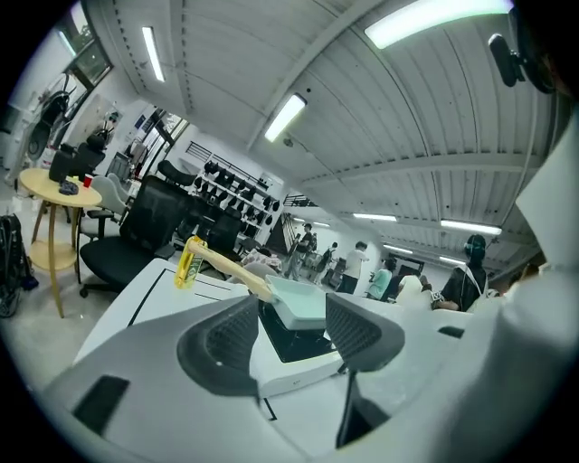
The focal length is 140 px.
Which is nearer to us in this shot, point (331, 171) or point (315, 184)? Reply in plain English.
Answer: Point (331, 171) is nearer the lens.
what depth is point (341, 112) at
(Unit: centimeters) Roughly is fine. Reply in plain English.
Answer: About 143 cm.
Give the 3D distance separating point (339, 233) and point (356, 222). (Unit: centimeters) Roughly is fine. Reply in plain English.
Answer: Roughly 78 cm.
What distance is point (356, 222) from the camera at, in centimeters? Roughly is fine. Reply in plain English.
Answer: I'd say 454 cm.
